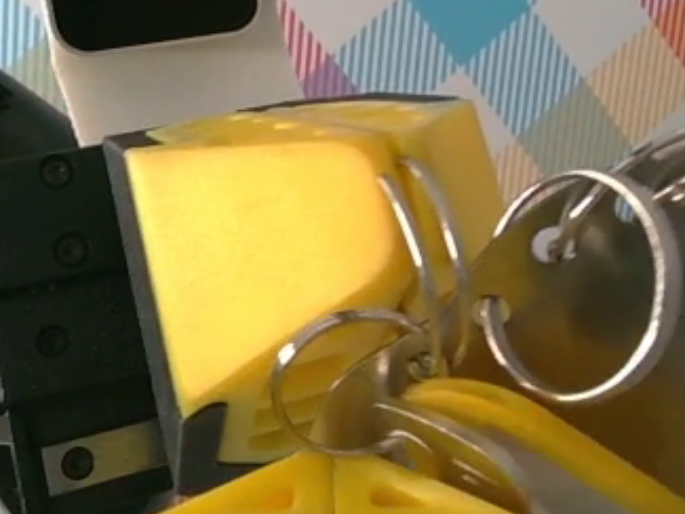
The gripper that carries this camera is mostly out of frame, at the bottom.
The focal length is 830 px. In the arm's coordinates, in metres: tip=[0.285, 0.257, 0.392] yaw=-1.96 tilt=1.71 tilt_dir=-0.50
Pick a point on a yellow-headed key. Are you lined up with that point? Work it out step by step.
Yellow-headed key: at (584, 470)
Spot straight below the gripper: (332, 498)
Error right in the image ≈ 0.025 m
Error up in the image ≈ -0.005 m, after correcting for the viewing angle (in raw pixels, the point is above the landing spot)
Image right, in the arm's axes = (cos(yaw), sin(yaw)) = (cos(-1.96), sin(-1.96)) = (-0.379, -0.925)
Image up, in the arm's axes = (-sin(yaw), cos(yaw)) = (0.925, -0.379)
Move = error right × image right + error up × image up = 0.025 × (-0.379, -0.925) + (-0.005) × (0.925, -0.379) = (-0.014, -0.021) m
Target = tip + move = (0.285, 0.257) + (-0.014, -0.021) = (0.271, 0.236) m
Distance to move = √((-0.014)² + (-0.021)²) = 0.025 m
Lined up (within 0.02 m)? 0.025 ≥ 0.02, so no
